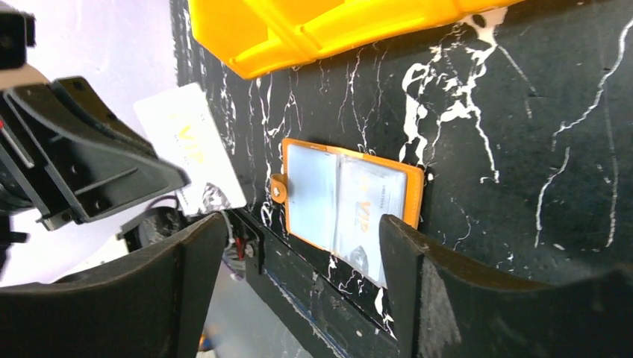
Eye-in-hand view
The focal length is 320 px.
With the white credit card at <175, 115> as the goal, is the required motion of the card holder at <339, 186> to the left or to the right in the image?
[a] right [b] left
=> b
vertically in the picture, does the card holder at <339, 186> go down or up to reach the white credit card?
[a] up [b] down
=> a
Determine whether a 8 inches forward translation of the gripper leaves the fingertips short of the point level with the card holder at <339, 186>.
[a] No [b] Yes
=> a
